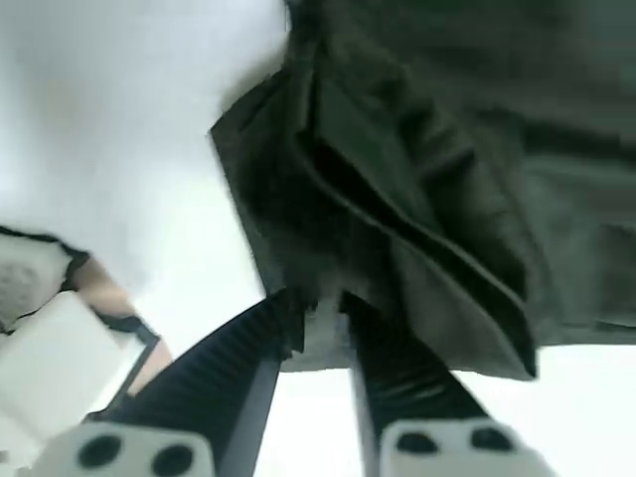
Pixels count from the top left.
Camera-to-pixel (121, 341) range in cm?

Roughly 21.9 centimetres from the viewpoint.

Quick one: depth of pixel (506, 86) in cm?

It's about 12.9 centimetres away.

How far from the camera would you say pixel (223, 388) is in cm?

Roughly 9.1 centimetres from the viewpoint.

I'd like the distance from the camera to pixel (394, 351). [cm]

The camera is 10.6 centimetres from pixel (394, 351).

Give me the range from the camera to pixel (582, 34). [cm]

12.0 centimetres from the camera.

